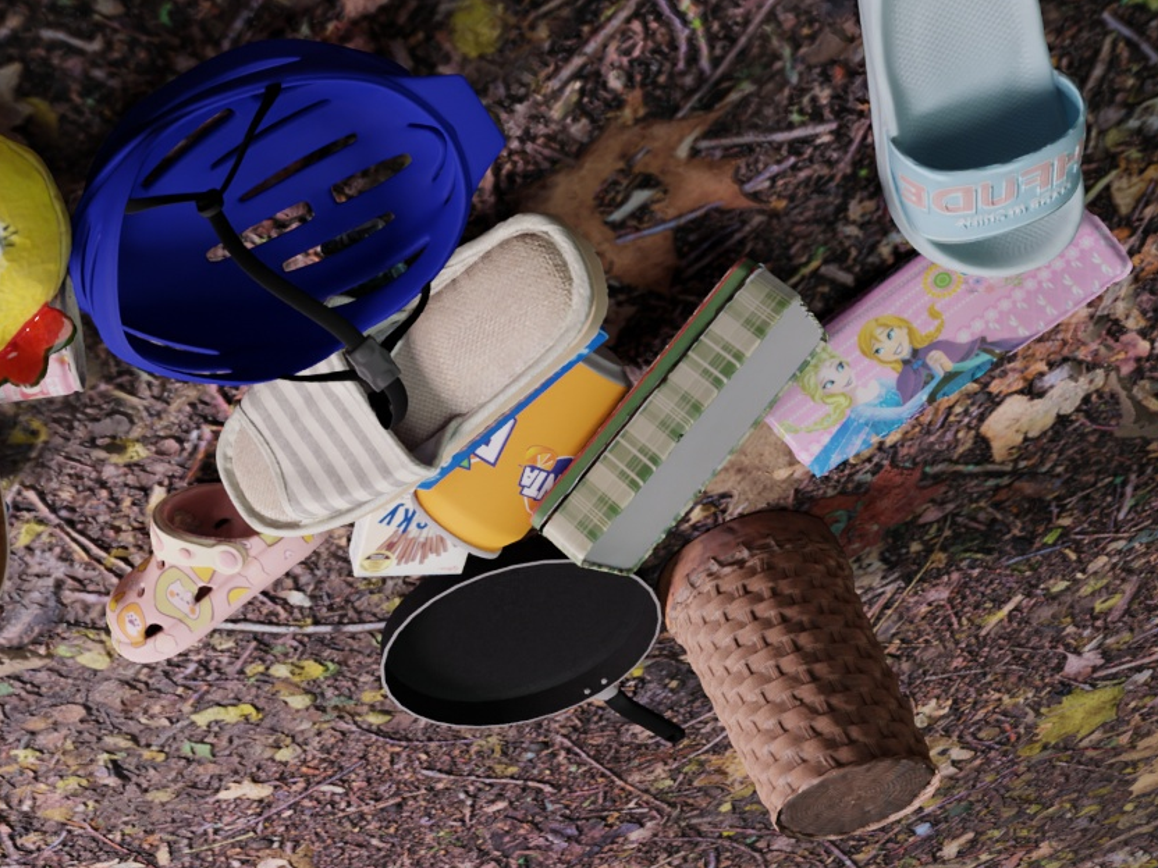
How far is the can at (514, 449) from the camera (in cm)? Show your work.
Edge pixels: (442, 529), (630, 379)
Actual size parallel to the image plane ≈ 14.7 cm
Size in the image = √((630 − 442)² + (529 − 379)²) = 241 px
Focal length ≈ 1280 px
Depth = focal length × actual size / size in the image = 1280 × 14.7 / 241 = 78.1 cm
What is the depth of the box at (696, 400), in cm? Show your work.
Edge pixels: (791, 288), (570, 560)
Actual size parallel to the image plane ≈ 21.3 cm
Size in the image = √((791 − 570)² + (560 − 288)²) = 350 px
Depth = focal length × actual size / size in the image = 1280 × 21.3 / 350 = 77.9 cm
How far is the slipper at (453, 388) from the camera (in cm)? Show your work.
Edge pixels: (232, 506), (598, 262)
Actual size parallel to the image plane ≈ 24.6 cm
Size in the image = √((598 − 232)² + (506 − 262)²) = 440 px
Depth = focal length × actual size / size in the image = 1280 × 24.6 / 440 = 71.6 cm
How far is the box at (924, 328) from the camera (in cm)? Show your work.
Edge pixels: (776, 435), (1098, 217)
Actual size parallel to the image plane ≈ 25.3 cm
Size in the image = √((1098 − 776)² + (435 − 217)²) = 389 px
Depth = focal length × actual size / size in the image = 1280 × 25.3 / 389 = 83.2 cm
